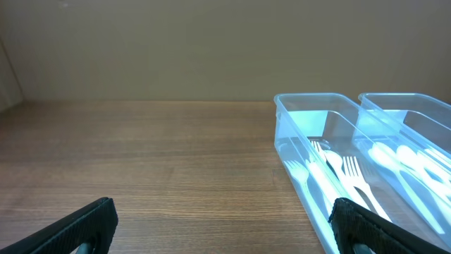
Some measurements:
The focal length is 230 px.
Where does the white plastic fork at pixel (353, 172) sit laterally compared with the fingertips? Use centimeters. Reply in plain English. Relative to the jaws, the side-to-side position of the white plastic fork at pixel (353, 172) is 21.1cm right.
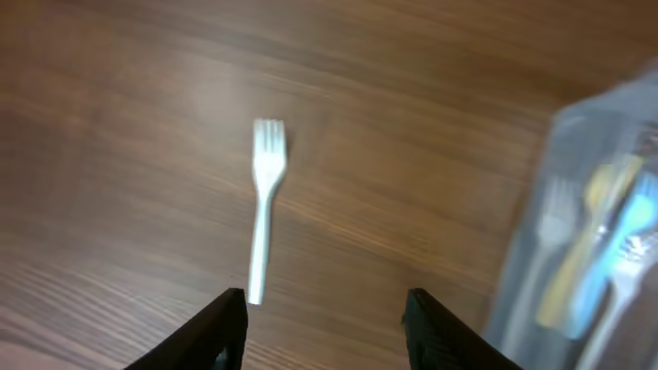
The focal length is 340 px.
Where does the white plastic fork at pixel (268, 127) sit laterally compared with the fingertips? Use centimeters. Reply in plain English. Relative to the jaws, the side-to-side position of the white plastic fork at pixel (268, 127) is 5.5cm left.
